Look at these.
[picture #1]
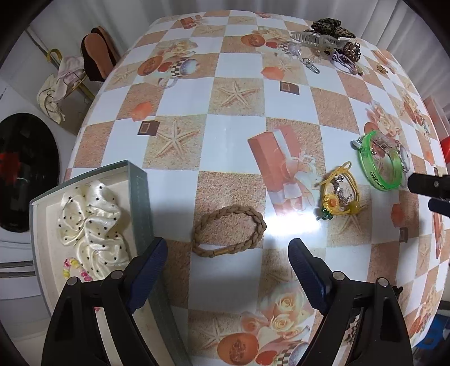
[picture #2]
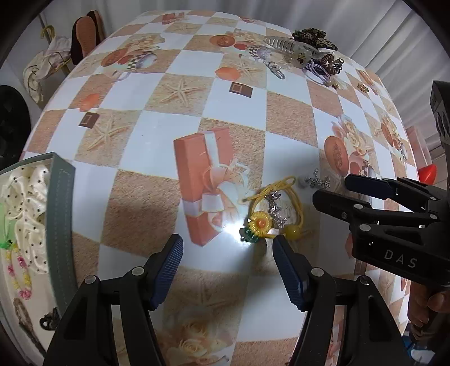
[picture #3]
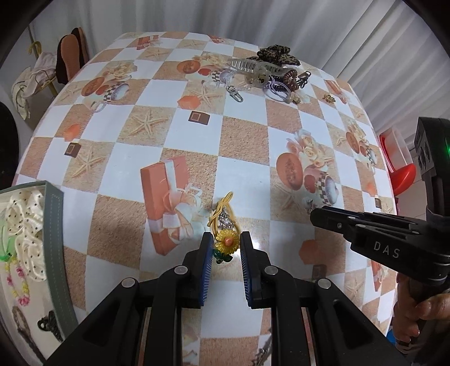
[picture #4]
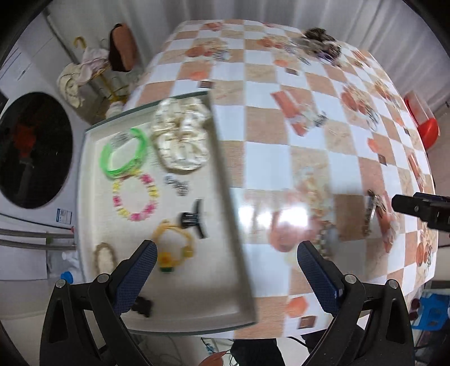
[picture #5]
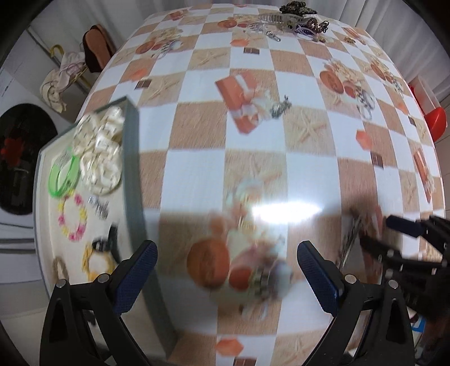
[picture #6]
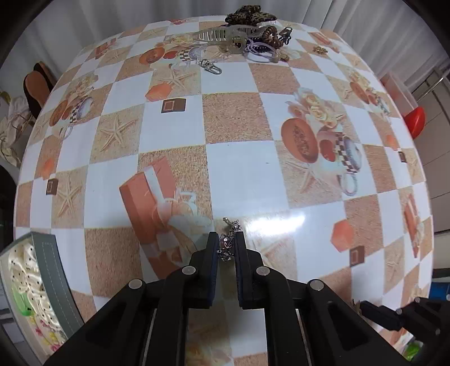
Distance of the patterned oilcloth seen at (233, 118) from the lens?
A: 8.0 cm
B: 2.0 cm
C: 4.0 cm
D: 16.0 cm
D

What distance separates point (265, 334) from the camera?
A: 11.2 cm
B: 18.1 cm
A

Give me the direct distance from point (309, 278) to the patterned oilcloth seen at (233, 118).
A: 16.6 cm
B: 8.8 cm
A

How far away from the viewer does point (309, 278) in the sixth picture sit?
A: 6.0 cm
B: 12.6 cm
B

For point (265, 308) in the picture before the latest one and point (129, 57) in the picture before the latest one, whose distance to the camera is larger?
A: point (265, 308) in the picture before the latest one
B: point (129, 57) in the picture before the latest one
B

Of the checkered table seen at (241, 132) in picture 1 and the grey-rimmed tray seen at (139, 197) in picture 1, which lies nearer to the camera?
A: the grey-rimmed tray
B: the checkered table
A

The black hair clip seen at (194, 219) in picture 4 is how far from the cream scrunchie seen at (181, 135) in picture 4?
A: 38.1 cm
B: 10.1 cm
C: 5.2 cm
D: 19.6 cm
B

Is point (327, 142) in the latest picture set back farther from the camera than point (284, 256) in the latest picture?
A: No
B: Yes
B

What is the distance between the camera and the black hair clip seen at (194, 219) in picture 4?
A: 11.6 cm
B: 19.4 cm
B

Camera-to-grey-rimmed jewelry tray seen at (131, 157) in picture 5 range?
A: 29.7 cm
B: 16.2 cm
B

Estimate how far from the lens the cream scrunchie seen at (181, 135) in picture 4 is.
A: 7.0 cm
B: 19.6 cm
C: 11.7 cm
B

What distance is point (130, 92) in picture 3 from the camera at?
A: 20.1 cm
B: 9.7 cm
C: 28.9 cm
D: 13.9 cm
A

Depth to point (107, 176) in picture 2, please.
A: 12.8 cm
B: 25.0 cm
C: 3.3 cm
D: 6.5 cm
A

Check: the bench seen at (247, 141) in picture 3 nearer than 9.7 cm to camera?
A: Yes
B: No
B

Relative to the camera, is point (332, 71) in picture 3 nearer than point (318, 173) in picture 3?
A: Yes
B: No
B

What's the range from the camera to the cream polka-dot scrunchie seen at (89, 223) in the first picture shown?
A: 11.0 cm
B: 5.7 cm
A

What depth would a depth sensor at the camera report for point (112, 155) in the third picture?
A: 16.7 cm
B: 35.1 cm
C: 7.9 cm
A

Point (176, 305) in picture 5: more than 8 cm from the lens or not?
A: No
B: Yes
B

